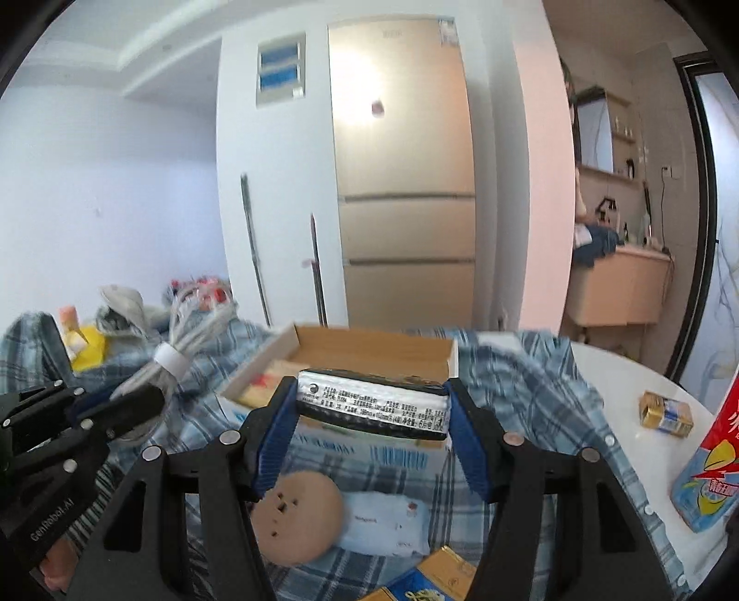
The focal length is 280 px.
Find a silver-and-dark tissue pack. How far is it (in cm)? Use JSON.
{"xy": [374, 404], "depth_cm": 10.7}
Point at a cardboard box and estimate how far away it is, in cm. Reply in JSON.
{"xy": [374, 341], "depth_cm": 39.2}
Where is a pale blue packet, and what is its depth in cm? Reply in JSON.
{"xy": [388, 522], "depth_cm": 14.9}
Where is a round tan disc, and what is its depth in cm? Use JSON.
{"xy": [300, 522], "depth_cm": 14.8}
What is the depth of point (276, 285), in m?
1.76
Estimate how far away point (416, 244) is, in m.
1.04
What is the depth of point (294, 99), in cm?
130.1
